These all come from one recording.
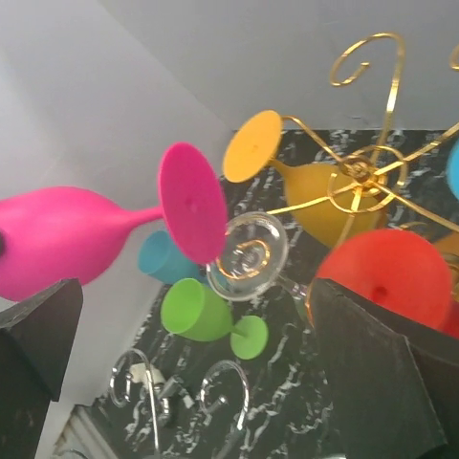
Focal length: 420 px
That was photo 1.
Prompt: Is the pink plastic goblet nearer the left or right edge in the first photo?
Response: left

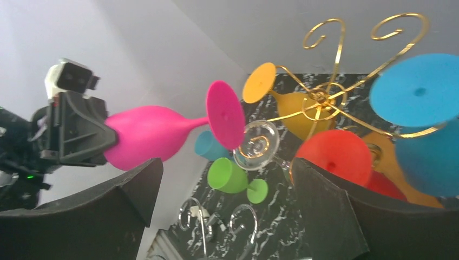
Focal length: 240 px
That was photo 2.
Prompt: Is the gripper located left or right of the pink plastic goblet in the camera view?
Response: right

